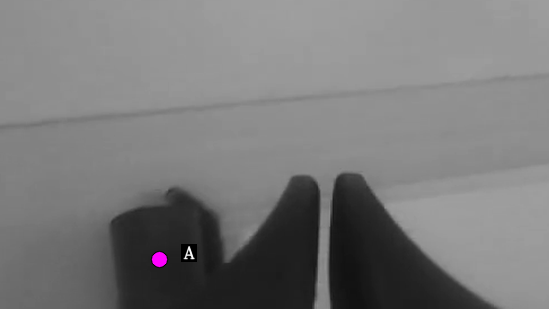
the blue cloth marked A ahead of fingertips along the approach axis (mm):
239
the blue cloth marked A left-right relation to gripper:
left
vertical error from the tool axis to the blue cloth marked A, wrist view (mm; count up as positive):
-185
